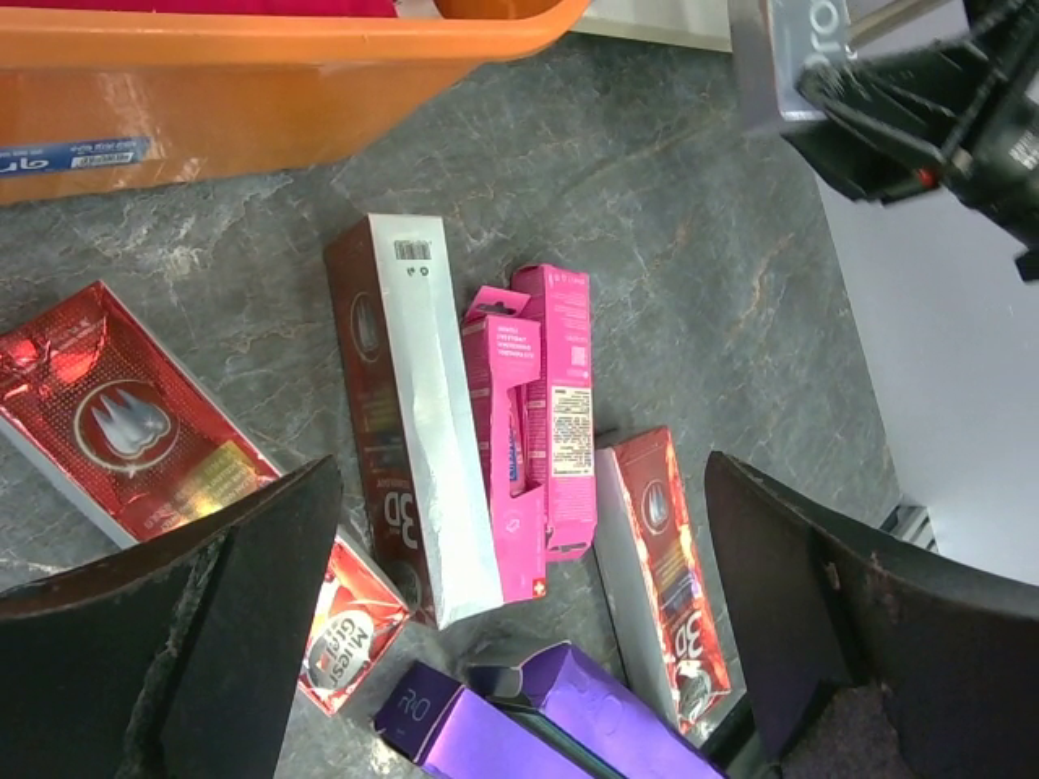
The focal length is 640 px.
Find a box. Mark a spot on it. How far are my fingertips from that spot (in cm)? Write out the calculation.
Where the fingertips would meet: pixel (521, 471), depth ≈ 14.9 cm
Box: pixel (387, 266), depth ≈ 29.1 cm
Ahead = object depth - fingertip depth = 29.1 - 14.9 = 14.2 cm
Right of the fingertips ≈ -6.3 cm
Down from the fingertips ≈ -7.6 cm
Straight-line distance = √(ahead² + right² + down²) = √(14.2² + (-6.3)² + (-7.6)²) = 17.3 cm
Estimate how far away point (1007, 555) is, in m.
0.73
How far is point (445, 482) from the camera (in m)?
0.30
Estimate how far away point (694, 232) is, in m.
0.54
